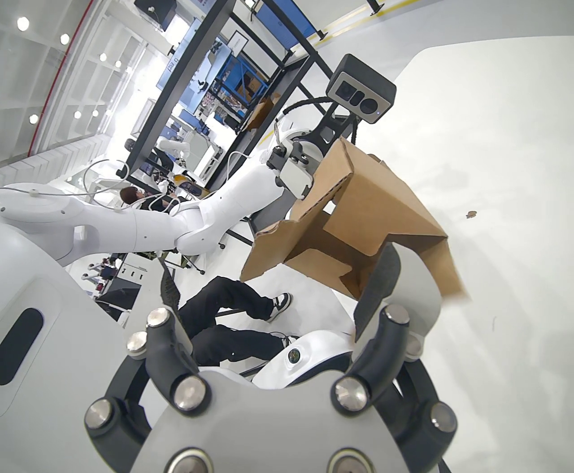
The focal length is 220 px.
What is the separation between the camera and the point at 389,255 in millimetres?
95

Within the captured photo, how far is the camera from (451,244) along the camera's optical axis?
1.010 feet

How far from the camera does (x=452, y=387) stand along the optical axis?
0.797 feet

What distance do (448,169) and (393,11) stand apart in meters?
2.19

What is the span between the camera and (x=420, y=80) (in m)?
0.47

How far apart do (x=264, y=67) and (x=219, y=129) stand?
1.04m

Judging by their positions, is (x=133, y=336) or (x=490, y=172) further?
(x=490, y=172)

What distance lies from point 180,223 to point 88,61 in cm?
552.6

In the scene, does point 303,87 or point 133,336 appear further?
point 303,87

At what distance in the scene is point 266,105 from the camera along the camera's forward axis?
80.8 cm

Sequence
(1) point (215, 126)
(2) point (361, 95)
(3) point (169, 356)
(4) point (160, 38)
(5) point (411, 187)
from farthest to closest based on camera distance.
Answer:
(4) point (160, 38) > (1) point (215, 126) > (5) point (411, 187) > (2) point (361, 95) > (3) point (169, 356)

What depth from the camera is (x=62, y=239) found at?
1.098 feet

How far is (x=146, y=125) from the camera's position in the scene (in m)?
0.69

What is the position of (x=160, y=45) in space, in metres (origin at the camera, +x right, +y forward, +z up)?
(-2.269, 3.708, 3.519)

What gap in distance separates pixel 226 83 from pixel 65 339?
10.559ft

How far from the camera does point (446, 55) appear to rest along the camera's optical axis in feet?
1.45

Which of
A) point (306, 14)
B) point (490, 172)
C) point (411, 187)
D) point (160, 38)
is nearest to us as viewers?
point (490, 172)

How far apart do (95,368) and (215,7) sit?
36.11 inches

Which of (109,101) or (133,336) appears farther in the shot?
(109,101)

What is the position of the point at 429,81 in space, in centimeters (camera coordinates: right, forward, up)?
(32.3, 45.4, 34.4)

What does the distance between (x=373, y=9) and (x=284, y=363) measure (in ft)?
9.20

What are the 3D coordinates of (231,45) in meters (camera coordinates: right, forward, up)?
(-0.634, 2.502, 2.308)

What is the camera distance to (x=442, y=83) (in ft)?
1.39
